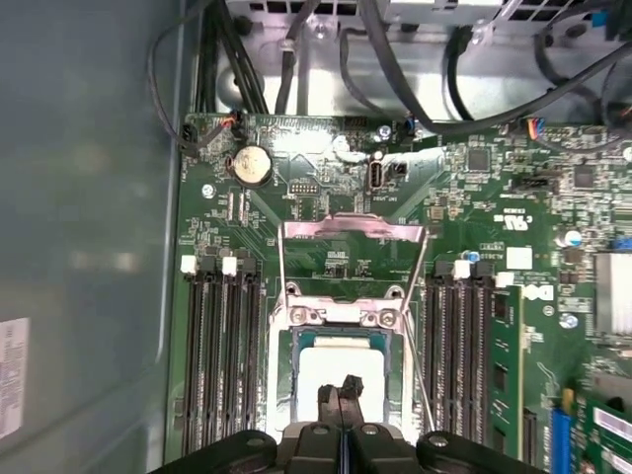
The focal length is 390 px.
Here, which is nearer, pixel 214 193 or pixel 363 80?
pixel 214 193

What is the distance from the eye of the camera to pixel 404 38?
0.771 feet

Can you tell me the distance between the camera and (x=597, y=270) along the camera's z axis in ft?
0.681

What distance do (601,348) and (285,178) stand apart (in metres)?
0.193

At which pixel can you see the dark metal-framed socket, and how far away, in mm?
(341, 316), 204 mm

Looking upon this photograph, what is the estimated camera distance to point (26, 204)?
0.335ft

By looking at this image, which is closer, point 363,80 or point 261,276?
point 261,276

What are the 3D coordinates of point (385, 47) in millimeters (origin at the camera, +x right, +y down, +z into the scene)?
(28, -77, 154)

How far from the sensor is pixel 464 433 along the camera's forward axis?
20.1 cm

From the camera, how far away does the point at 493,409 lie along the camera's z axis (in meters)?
0.195

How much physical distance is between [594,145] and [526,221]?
0.191 feet

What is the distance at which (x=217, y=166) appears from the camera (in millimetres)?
215

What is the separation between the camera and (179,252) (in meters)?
0.212

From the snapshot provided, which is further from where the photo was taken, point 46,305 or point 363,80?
point 363,80

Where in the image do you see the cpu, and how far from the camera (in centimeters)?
[336, 368], 19.7 centimeters

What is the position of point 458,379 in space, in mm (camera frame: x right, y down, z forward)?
(75, 72, 204)

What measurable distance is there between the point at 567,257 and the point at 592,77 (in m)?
0.099

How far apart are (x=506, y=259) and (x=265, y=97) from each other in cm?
16.6

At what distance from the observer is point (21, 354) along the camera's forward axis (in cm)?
10.5
